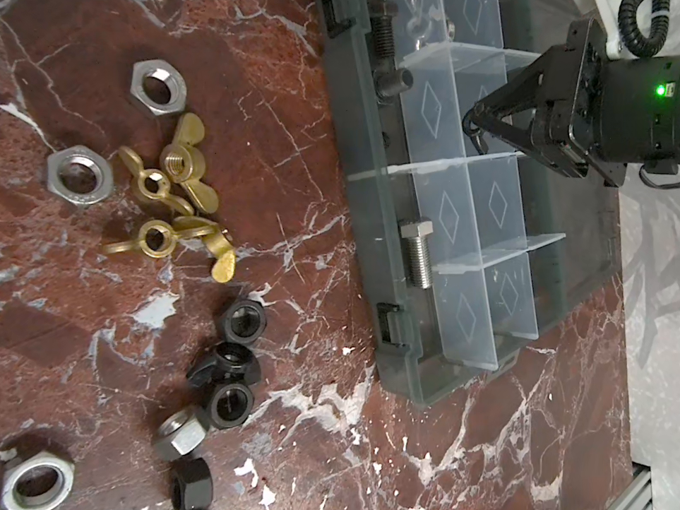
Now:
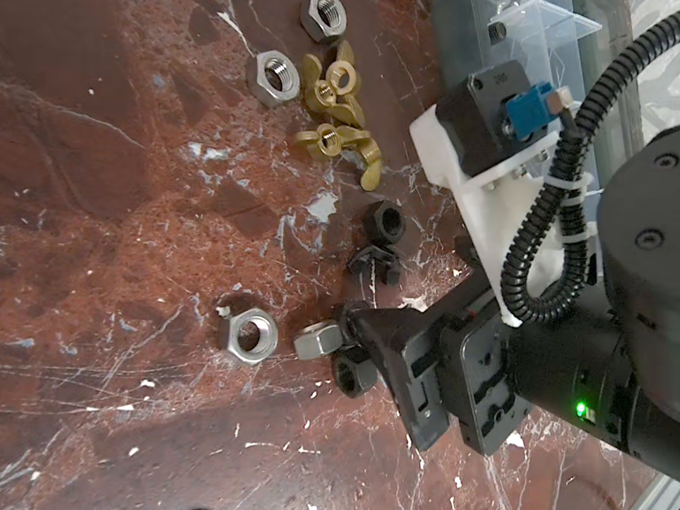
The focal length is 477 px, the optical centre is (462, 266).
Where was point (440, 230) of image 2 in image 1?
[327, 307]
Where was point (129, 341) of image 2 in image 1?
out of view
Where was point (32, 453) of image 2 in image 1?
out of view
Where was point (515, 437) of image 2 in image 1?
out of view
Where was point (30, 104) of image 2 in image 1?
out of view
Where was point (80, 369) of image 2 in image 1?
out of view
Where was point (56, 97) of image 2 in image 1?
out of view
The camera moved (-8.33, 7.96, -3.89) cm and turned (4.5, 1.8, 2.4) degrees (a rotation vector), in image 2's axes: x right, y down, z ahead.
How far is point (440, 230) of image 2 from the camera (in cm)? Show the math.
Same point in image 1: (327, 307)
Lens distortion: small
With the camera's turn undone = (327, 307) rotated by (-4.5, -1.8, -2.4) degrees = (312, 352)
Shift in x = 312 - 440 = -128 px
Pixels from centre = 312 - 462 = -150 px
Depth = (focal length × move right - pixels from centre × move ahead) / shift = (477 × (-8.33) - (-150) × (-3.89)) / (-128) = (-3973.41 - 583.5) / (-128) = -4556.91 / (-128) = 35.6 cm
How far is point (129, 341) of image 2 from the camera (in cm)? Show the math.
Same point in image 1: out of view, so can't triangulate
Estimated depth ≈ 20.0 cm
